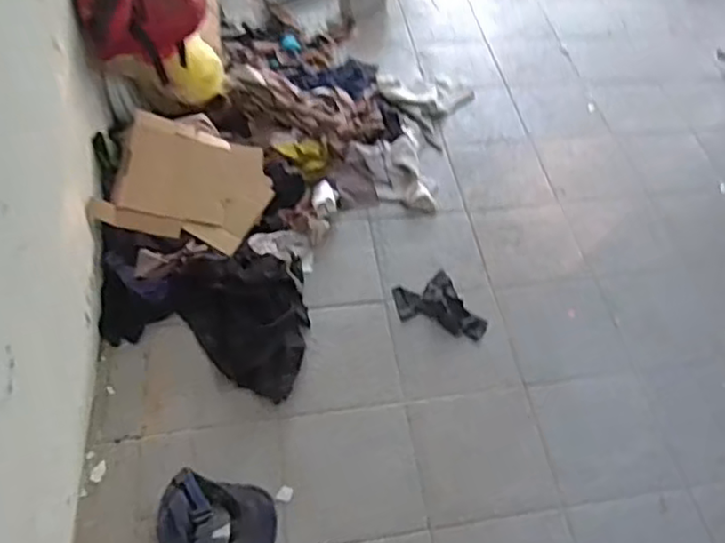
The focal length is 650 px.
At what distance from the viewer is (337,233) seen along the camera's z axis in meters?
1.760

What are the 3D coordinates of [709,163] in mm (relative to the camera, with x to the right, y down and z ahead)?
(1046, -329, 1870)

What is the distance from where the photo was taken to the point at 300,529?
1.318m

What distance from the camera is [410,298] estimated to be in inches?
65.41

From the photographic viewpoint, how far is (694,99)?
2065mm

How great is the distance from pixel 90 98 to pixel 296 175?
1.801ft

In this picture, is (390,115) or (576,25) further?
(576,25)

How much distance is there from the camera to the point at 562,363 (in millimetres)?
1535

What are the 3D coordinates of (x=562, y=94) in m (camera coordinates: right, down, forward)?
(0.679, -0.600, 2.130)

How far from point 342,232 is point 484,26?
1.137m

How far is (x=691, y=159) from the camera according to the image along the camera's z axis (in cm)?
187.0

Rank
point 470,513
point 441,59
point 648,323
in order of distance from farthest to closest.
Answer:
point 441,59 → point 648,323 → point 470,513

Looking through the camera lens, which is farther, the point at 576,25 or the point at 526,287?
the point at 576,25

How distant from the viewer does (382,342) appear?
1.581 meters

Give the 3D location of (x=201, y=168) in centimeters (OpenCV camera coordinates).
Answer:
(-41.5, -27.4, 173.6)

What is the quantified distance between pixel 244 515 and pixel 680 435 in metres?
0.952

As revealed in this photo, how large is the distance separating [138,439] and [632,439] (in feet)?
3.530

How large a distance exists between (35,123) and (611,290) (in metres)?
1.381

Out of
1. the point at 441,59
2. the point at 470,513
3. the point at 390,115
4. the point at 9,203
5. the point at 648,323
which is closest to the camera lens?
the point at 9,203

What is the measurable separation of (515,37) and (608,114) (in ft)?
1.645

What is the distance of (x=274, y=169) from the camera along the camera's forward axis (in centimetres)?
185.0

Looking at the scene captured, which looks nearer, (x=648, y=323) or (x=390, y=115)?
(x=648, y=323)

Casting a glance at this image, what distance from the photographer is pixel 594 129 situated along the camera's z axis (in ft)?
6.632
